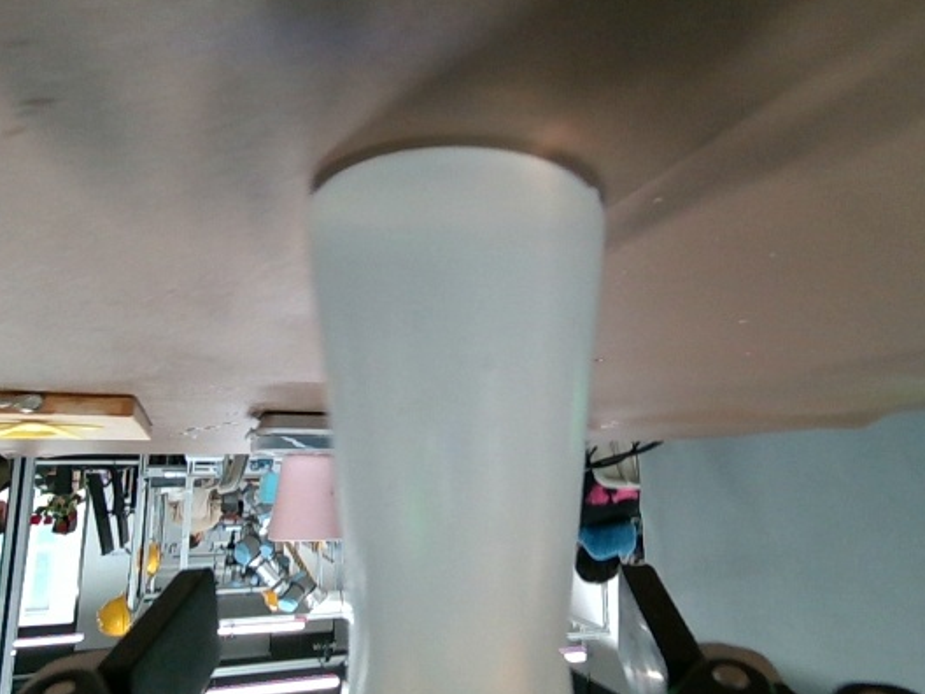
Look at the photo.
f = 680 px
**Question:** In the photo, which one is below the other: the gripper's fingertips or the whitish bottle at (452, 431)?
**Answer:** the gripper's fingertips

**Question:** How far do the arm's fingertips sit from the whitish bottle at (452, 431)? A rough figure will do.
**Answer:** 0.05 m

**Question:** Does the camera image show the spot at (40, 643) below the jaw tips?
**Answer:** yes

